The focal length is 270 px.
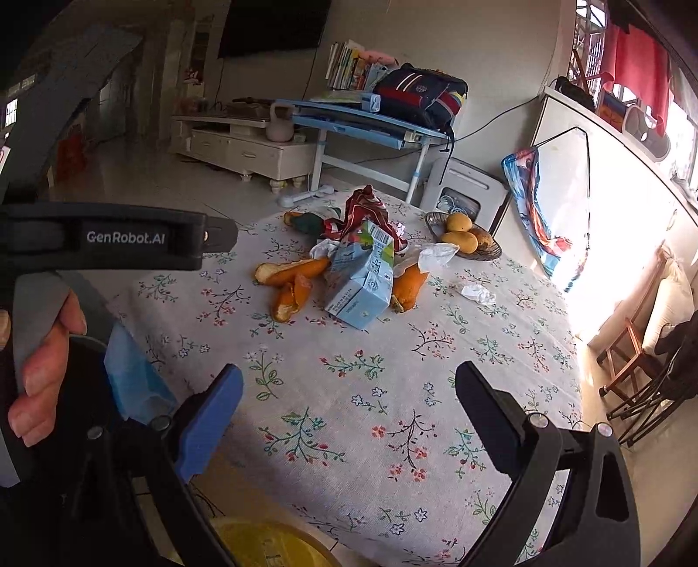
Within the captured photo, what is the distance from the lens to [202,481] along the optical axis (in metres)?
0.380

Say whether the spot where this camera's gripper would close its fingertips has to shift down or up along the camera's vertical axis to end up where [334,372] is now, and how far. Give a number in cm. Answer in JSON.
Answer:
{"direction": "down", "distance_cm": 2.5}

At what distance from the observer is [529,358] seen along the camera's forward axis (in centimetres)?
25.3

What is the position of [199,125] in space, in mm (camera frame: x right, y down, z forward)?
(-1243, -1392, 1648)

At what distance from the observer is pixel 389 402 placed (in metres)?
0.190

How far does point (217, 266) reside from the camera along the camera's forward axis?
262 millimetres

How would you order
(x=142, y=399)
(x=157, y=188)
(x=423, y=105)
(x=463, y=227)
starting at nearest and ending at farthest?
(x=142, y=399), (x=463, y=227), (x=423, y=105), (x=157, y=188)

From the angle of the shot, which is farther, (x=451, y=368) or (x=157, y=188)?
(x=157, y=188)

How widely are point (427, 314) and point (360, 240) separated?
4.16 inches

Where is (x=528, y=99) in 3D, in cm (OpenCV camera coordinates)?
(86.0, -93.0, 81.3)

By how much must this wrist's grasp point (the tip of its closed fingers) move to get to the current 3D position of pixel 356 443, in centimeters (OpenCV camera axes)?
(0.4, 6.4, 3.0)

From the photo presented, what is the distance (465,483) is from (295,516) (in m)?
0.122

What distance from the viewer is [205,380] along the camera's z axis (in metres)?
0.167

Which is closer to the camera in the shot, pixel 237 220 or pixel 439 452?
pixel 439 452

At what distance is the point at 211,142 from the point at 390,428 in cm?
208.0

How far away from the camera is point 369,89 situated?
3.562ft

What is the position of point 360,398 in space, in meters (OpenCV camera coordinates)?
(0.008, 0.078, 0.188)

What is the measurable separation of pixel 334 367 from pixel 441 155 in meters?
1.188

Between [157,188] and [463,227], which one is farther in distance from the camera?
[157,188]

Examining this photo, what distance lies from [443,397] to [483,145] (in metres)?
1.343

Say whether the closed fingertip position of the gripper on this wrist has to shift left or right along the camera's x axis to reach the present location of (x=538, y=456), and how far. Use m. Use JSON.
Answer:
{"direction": "right", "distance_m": 0.050}

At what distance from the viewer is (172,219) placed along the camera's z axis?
0.066 metres

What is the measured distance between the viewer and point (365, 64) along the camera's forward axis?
1.038m

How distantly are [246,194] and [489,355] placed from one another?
4.948ft

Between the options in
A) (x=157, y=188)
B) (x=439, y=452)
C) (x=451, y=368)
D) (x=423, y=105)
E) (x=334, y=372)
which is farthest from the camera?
(x=157, y=188)

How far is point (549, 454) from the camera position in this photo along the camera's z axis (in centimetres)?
4.8

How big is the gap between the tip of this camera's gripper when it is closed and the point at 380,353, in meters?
0.101
